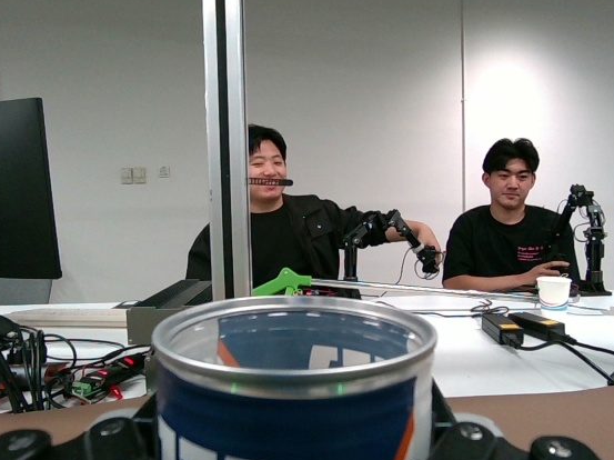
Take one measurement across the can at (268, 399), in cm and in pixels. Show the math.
Physical size ≈ 6.8 cm
Opposite edges: (157, 399), (430, 399)
Size in the image = 430 - 157 = 273 px
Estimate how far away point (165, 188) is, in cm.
330.5
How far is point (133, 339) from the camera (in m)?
0.602
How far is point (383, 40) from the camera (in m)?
3.309
